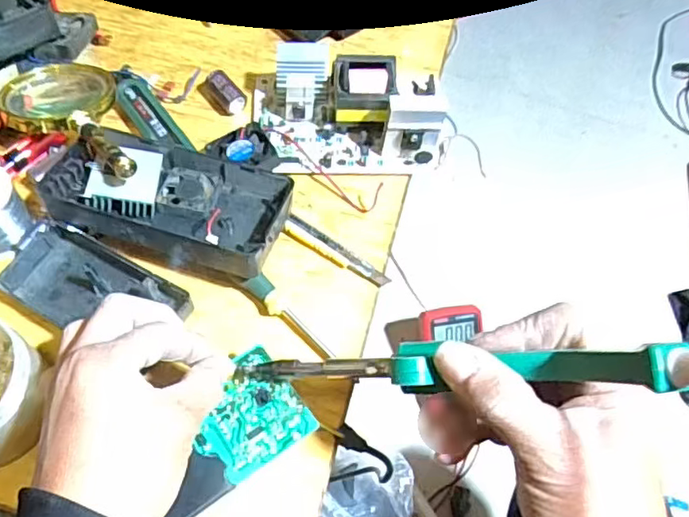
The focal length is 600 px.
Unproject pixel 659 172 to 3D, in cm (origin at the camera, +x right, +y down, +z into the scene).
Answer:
(61.4, -16.7, 121.3)

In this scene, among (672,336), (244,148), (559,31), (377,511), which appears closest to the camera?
(244,148)

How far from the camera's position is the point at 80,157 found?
439mm

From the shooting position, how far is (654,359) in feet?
0.761

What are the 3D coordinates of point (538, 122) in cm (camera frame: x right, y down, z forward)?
(40.1, -28.3, 127.2)

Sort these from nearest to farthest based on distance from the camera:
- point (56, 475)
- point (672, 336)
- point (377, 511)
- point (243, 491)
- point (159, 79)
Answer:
1. point (56, 475)
2. point (243, 491)
3. point (159, 79)
4. point (377, 511)
5. point (672, 336)

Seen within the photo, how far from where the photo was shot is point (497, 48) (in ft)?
4.385

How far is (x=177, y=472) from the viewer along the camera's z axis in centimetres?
28.5

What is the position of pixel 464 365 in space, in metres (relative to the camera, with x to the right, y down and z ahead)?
(0.054, 0.049, 0.276)

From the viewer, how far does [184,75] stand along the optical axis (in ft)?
1.751

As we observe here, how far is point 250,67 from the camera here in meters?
0.546

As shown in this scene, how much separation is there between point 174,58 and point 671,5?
4.258 feet

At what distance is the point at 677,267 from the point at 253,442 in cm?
99.8

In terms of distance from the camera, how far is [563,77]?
1320 mm

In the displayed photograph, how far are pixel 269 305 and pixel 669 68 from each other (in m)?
1.246

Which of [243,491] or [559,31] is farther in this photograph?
[559,31]

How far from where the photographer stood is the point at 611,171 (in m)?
1.238

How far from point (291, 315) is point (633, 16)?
1.324 m

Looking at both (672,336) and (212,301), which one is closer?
(212,301)

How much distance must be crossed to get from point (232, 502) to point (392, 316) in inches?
26.64

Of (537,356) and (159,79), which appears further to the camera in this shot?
(159,79)

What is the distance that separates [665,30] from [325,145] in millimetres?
1209

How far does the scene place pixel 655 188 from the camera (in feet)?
3.965
